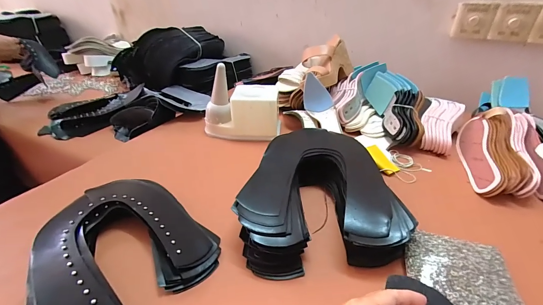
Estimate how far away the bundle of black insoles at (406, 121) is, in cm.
66.2
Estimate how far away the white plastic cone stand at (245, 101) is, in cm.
68.4
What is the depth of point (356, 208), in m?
0.46
